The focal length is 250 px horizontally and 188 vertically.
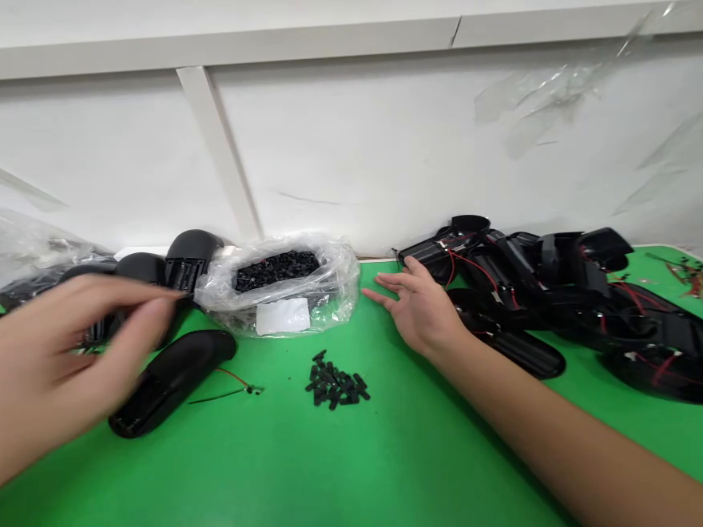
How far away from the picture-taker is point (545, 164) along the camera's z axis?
1.239ft

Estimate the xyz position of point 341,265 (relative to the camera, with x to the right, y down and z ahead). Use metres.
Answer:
(-0.015, 0.004, 0.343)

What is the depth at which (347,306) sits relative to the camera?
34.4cm

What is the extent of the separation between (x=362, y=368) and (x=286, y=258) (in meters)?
0.234

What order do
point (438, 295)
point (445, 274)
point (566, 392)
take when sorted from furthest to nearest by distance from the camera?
point (445, 274) → point (566, 392) → point (438, 295)

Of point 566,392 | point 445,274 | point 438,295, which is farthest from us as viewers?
point 445,274

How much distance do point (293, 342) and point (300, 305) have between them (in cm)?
5.9

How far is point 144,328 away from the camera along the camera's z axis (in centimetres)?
13.6

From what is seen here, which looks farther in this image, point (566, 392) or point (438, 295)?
point (566, 392)

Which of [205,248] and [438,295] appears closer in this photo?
[438,295]

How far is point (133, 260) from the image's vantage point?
0.287 m

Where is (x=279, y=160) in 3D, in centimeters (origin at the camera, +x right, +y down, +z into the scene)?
(-8.6, -16.5, 28.9)

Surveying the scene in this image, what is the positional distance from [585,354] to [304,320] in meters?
0.329

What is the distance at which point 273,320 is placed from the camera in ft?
1.029

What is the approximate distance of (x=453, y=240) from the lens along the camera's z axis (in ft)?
1.348

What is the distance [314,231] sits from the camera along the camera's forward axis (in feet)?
1.316

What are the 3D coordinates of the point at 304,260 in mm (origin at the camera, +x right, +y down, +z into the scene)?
(-78, -7, 402)

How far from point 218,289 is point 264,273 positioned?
93mm

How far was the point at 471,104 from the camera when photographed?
0.934 ft

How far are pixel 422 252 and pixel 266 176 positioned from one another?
10.48 inches

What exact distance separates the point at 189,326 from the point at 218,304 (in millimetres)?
84

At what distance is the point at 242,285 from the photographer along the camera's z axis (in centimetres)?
33.1
